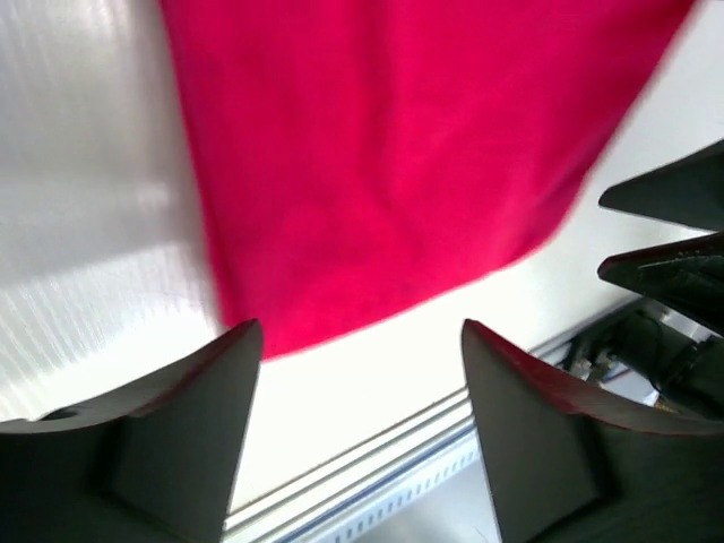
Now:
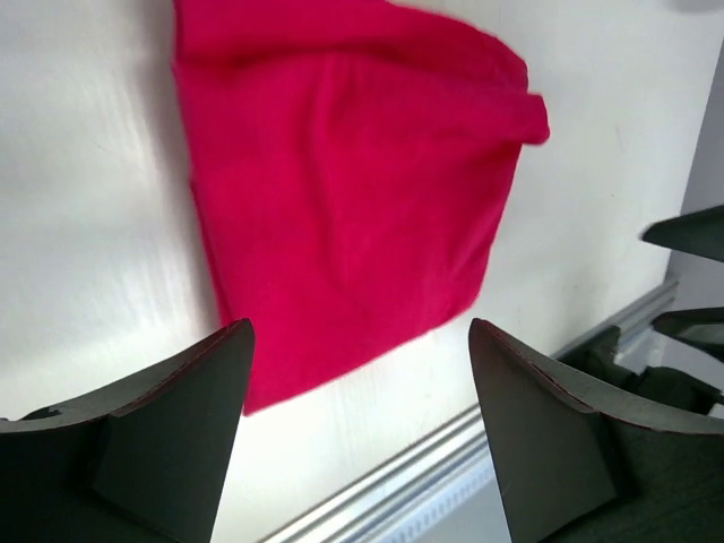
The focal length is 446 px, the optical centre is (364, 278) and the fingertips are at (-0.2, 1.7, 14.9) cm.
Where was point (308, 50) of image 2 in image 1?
out of view
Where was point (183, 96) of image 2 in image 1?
out of view
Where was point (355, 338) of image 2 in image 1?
[402, 277]
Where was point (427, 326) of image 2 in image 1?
[490, 267]
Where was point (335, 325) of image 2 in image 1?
[377, 256]
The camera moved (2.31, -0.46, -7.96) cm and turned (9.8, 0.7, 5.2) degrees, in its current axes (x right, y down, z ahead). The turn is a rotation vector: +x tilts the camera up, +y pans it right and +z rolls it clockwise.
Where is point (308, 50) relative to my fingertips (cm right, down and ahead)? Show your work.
In image 1: out of view, so can't triangulate
Depth by eye ≈ 20.8 cm
Right of the camera ≈ -2.7 cm
Down from the camera ≈ -10.8 cm
Offset = (right, down, depth) − fingertips = (-2.7, -10.8, 20.8) − (-0.2, 1.7, 14.9) = (-2.5, -12.5, 5.9) cm
Between the fingers? no
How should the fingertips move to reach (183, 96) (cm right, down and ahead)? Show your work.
In image 1: out of view, so can't triangulate
Depth by eye ≈ 18.8 cm
Right of the camera = (x − centre x) × depth ÷ focal length = (183 − 364) × 18.8 ÷ 446 = -7.6 cm
Down from the camera = (y − centre y) × depth ÷ focal length = (96 − 278) × 18.8 ÷ 446 = -7.7 cm
Offset = (right, down, depth) − fingertips = (-7.6, -7.7, 18.8) − (-0.2, 1.7, 14.9) = (-7.4, -9.4, 3.9) cm
Between the fingers? no
